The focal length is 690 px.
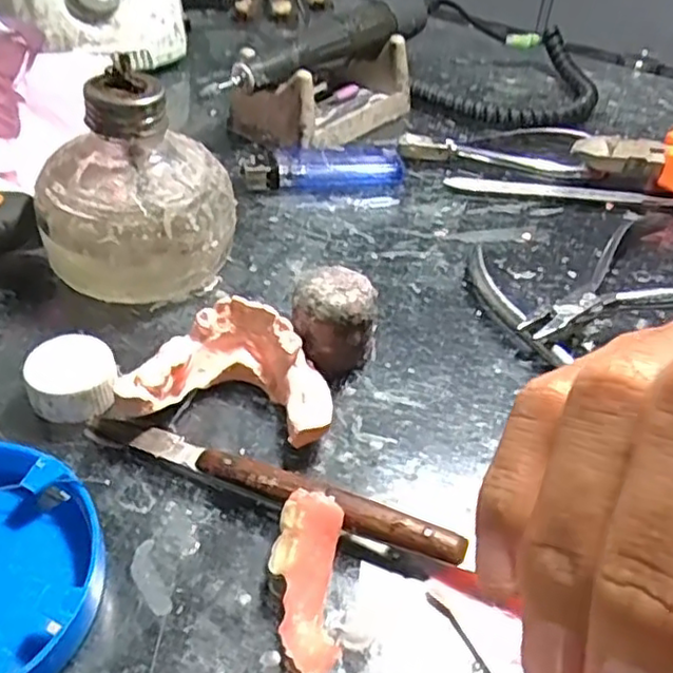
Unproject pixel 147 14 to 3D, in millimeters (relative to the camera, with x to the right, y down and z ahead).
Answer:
(-115, -196, 422)

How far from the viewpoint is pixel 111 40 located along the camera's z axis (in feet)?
1.351

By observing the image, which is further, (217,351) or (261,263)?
(261,263)

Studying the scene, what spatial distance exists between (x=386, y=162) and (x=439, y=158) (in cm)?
4.0

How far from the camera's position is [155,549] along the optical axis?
19.9 centimetres

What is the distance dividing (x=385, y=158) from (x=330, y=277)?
0.441 ft

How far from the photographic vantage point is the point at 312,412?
228 mm

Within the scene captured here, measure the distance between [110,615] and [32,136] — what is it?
258mm

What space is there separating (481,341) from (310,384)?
0.078 meters

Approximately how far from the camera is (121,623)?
18.3 centimetres

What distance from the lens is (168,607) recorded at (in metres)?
0.187

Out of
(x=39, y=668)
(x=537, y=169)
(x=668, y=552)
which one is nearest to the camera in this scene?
(x=668, y=552)

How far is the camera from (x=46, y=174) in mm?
262

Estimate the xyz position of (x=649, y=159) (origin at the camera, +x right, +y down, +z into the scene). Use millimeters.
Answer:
(162, -92, 360)

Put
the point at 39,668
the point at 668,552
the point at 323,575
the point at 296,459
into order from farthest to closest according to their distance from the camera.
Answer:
the point at 296,459, the point at 323,575, the point at 39,668, the point at 668,552

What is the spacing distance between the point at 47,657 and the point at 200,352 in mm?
105

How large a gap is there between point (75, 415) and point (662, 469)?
191 mm

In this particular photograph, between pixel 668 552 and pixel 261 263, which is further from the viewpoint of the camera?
pixel 261 263

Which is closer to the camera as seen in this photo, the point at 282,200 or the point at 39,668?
the point at 39,668

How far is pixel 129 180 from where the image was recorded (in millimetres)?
254

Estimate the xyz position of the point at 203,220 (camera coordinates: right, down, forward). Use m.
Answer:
(-0.051, -0.044, 0.266)

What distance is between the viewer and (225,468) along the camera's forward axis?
212 mm

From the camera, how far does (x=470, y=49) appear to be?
50.2 cm
